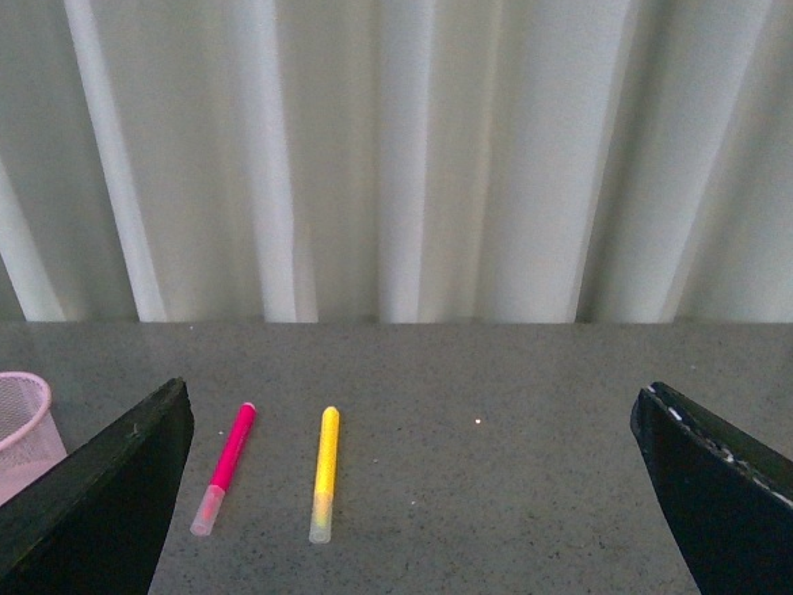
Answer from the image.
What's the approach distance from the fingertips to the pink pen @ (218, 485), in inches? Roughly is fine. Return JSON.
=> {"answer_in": 8}
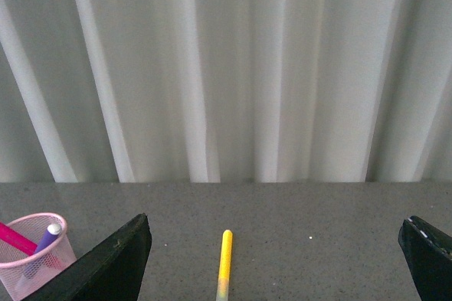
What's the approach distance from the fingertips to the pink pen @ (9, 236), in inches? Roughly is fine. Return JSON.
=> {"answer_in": 8}
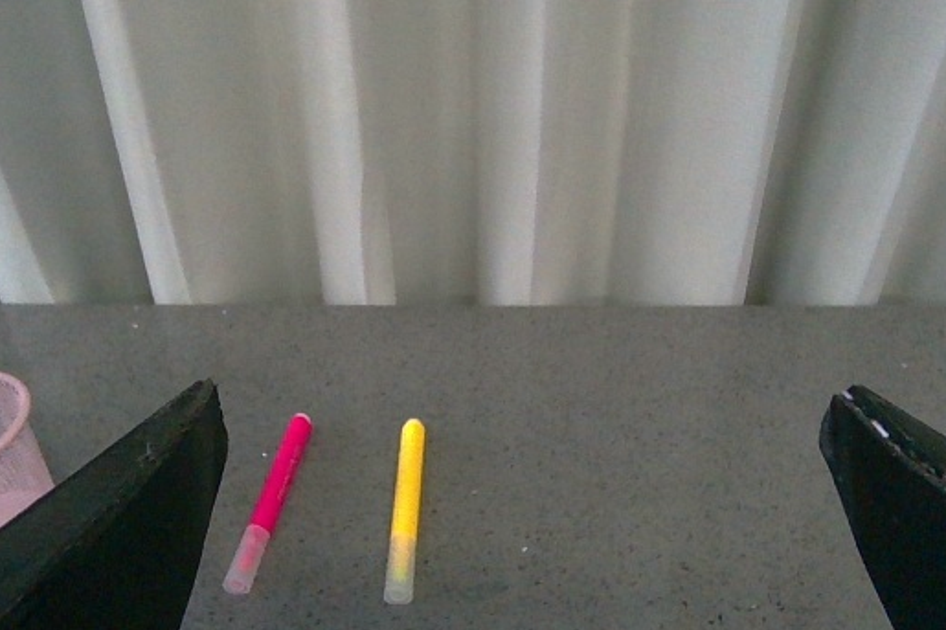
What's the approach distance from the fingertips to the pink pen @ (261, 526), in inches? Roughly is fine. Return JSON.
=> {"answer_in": 8}
